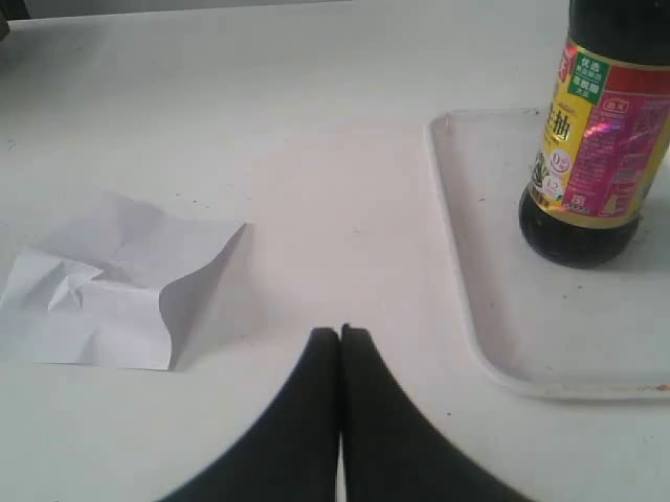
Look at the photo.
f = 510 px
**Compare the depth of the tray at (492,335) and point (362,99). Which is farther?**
point (362,99)

